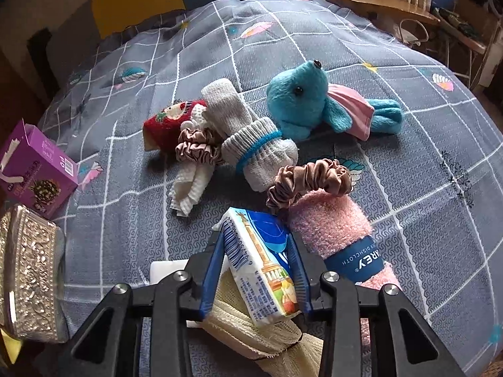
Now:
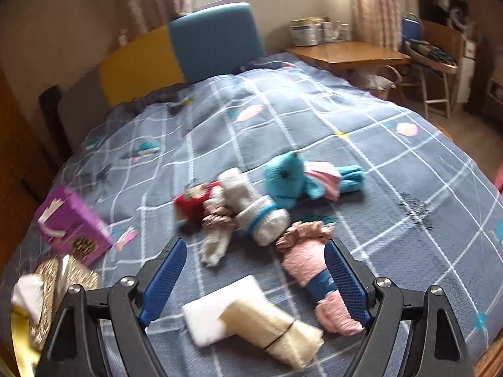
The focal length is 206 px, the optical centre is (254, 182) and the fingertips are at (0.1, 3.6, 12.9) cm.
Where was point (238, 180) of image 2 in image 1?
[227, 93]
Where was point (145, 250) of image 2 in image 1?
[108, 192]
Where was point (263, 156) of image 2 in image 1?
[267, 75]
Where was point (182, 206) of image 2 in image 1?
[151, 131]
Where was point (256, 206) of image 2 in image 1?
[249, 129]
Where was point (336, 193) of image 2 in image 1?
[366, 130]
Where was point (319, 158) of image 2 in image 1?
[341, 86]
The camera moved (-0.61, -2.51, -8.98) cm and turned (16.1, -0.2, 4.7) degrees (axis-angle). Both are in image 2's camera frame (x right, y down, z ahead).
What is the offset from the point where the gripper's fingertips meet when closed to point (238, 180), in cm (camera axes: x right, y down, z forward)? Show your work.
In image 1: (227, 93)
Lens distortion: too large to triangulate
Estimated depth: about 27.6 cm
Right of the camera = (x - centre x) * depth / focal length = (238 - 254) * 27.6 / 206 = -2.1 cm
Down from the camera = (y - centre y) * depth / focal length = (180 - 182) * 27.6 / 206 = -0.3 cm
From the fingertips = (right, down, depth) - fingertips = (-2.1, -0.3, 27.6) - (0.1, 3.6, 12.9) = (-2.2, -3.9, 14.7) cm
Would the fingertips close on that exact spot? no
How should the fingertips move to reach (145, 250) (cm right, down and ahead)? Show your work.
In image 1: (108, 192)
Lens distortion: too large to triangulate
Estimated depth: about 29.7 cm
Right of the camera: about -18.2 cm
Down from the camera: about 11.5 cm
From the fingertips = (right, down, depth) - fingertips = (-18.2, 11.5, 29.7) - (0.1, 3.6, 12.9) = (-18.3, 7.9, 16.8) cm
Would the fingertips close on that exact spot? no
